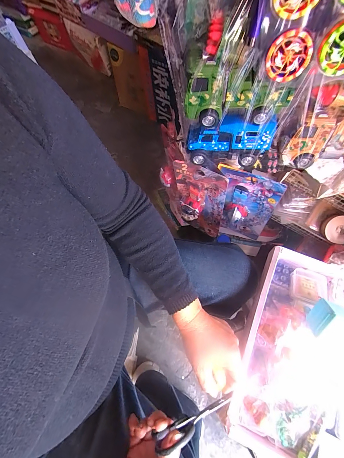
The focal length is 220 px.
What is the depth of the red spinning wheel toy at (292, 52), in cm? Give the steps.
Edges: (289, 29), (289, 81)
Real size ≈ 5.4 cm
Apparent size = 81 - 29 = 52 px
Depth = focal length * real size / apparent size = 220 * 5.4 / 52 = 22.8 cm
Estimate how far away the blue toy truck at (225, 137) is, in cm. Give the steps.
Edges: (186, 137), (271, 143)
Real size ≈ 14.6 cm
Apparent size = sqrt((271 - 186)^2 + (143 - 137)^2) = 85 px
Depth = focal length * real size / apparent size = 220 * 14.6 / 85 = 37.8 cm
